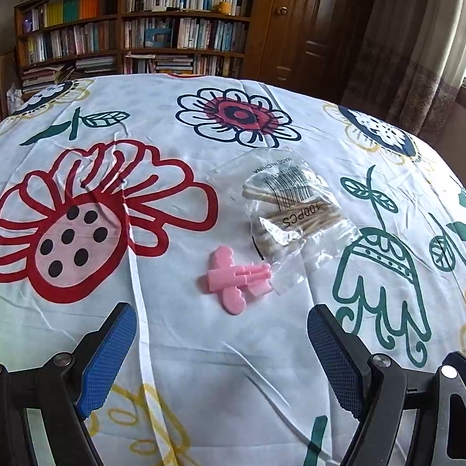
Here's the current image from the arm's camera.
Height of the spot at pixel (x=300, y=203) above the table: 0.7 in
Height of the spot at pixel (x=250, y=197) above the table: 0.8 in
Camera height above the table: 5.4 in
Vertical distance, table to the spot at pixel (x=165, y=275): 0.0 in
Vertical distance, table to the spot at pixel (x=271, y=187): 1.1 in
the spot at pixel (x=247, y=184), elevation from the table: 1.0 in
